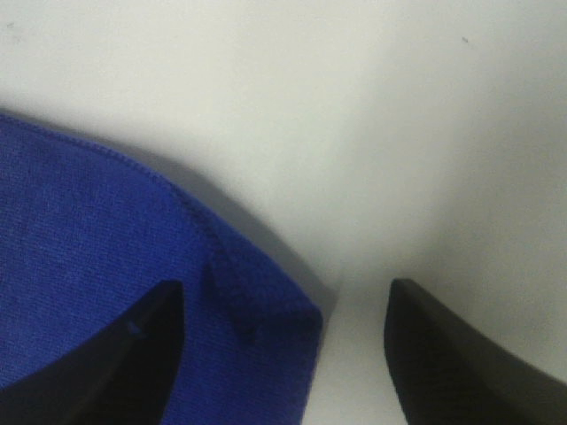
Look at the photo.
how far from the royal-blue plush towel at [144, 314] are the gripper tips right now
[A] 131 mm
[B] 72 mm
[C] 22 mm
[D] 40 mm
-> D
